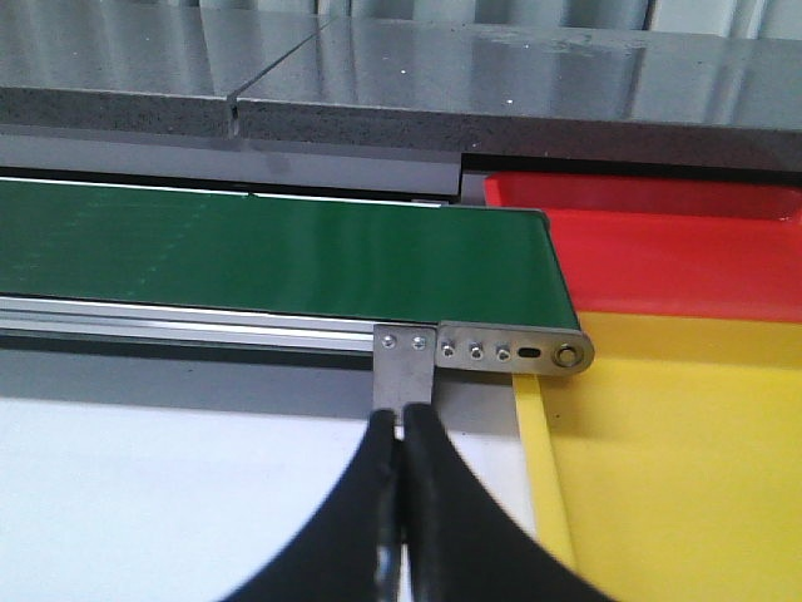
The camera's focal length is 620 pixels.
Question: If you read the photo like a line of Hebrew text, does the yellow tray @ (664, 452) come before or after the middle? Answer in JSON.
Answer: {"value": "before"}

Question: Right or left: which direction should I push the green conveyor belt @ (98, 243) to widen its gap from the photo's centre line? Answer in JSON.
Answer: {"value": "left"}

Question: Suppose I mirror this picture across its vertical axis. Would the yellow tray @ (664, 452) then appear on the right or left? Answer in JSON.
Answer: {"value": "left"}

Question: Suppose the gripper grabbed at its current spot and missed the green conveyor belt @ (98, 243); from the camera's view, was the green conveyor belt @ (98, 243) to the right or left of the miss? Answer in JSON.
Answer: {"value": "left"}

